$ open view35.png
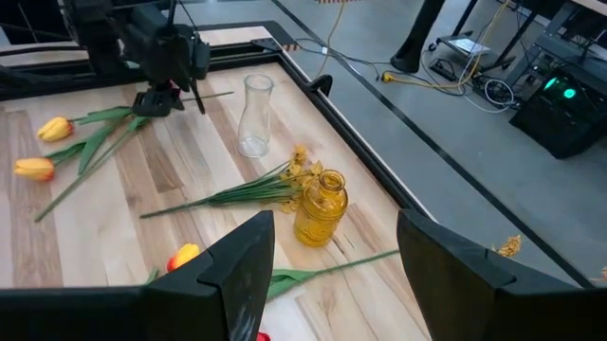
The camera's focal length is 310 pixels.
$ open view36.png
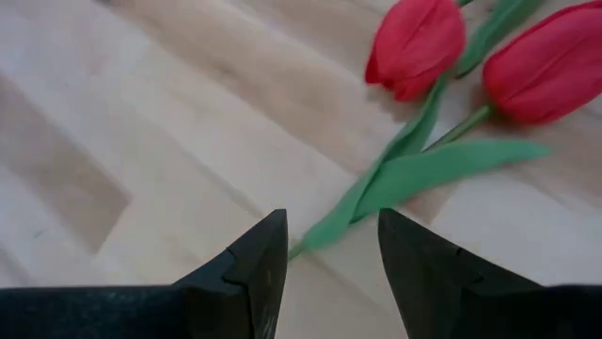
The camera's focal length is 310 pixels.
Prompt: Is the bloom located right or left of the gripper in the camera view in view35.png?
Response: left

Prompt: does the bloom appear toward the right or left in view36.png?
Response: right

